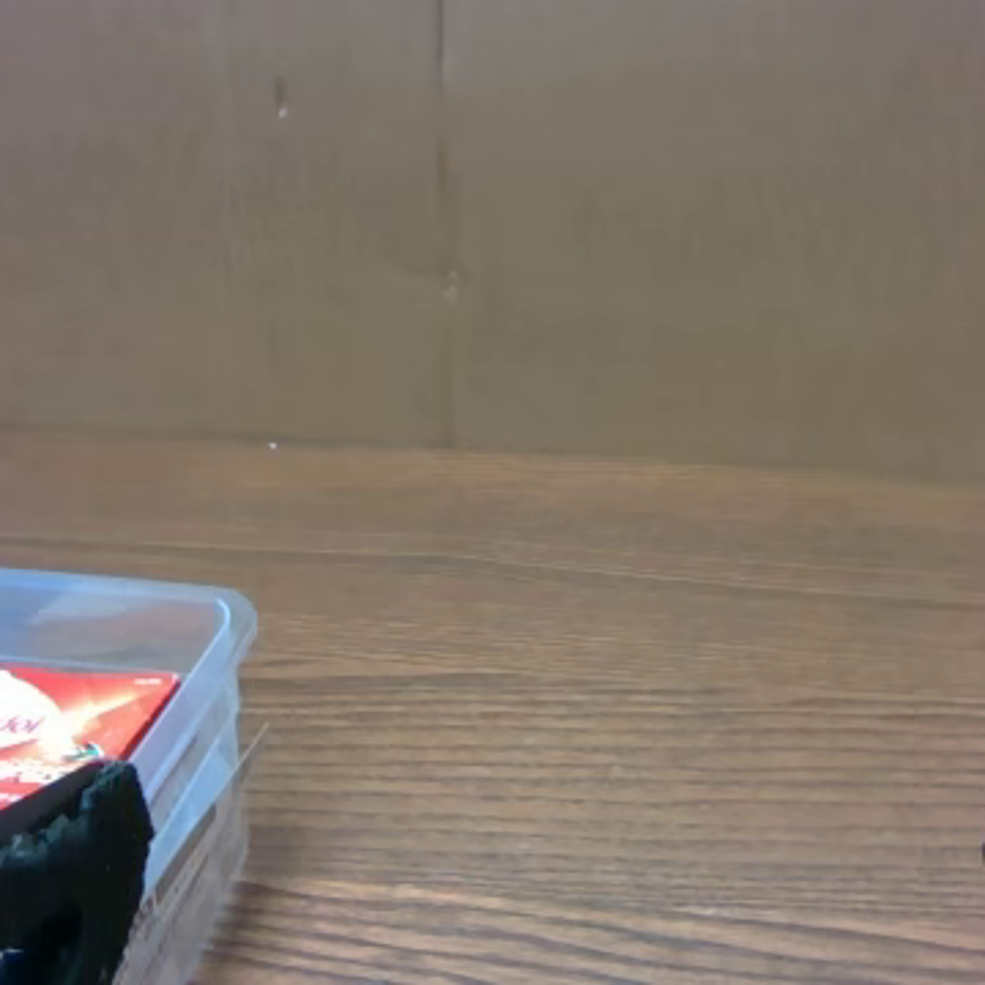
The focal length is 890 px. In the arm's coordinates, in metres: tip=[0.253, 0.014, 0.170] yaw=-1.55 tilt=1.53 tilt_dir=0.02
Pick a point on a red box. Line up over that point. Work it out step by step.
Red box: pixel (20, 723)
Going straight down, the gripper lands: below the image
Error right in the image ~ -0.157 m
Error up in the image ~ 0.131 m
Image right, in the arm's axes = (cos(yaw), sin(yaw)) = (cos(-1.55), sin(-1.55)) = (0.021, -1.000)
Image up, in the arm's axes = (-sin(yaw), cos(yaw)) = (1.000, 0.021)
Move = error right * image right + error up * image up = -0.157 * (0.021, -1.000) + 0.131 * (1.000, 0.021) = (0.128, 0.160) m
Target = tip + move = (0.253, 0.014) + (0.128, 0.160) = (0.381, 0.174) m
Distance to move = sqrt(0.128**2 + 0.160**2) = 0.205 m
Lined up already (within 0.02 m)? 0.205 >= 0.02, so no
